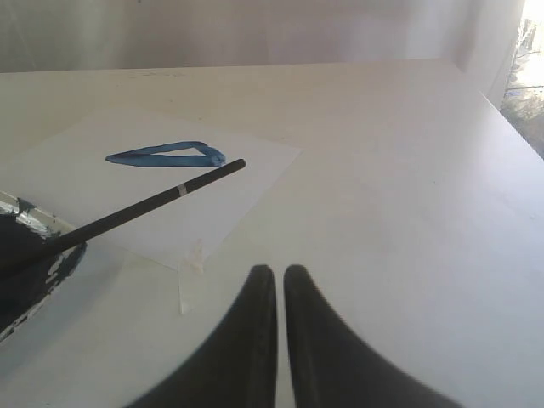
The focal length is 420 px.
Are the camera and the spot at (x=495, y=396) separated by more than 0.11 meters? Write 1 for yes and 0 for no.
1
Distance between the spot at (x=524, y=325) and the spot at (x=116, y=208) please
Use m. Reply in plain English.
The Euclidean distance from the spot at (x=524, y=325) to the spot at (x=116, y=208) measures 0.351 meters.
Would you say the spot at (x=116, y=208) or the spot at (x=324, y=383) is farther from the camera? Reply in plain English.
Measured from the camera, the farther of the spot at (x=116, y=208) and the spot at (x=324, y=383) is the spot at (x=116, y=208).
How far into the scene is the spot at (x=524, y=325), counting from the camera, in m? Reply in plain English.
The spot at (x=524, y=325) appears at a camera distance of 0.286 meters.
What's the range from the camera to the spot at (x=374, y=126), in m? Reply in plain English.
The spot at (x=374, y=126) is at a depth of 0.523 meters.
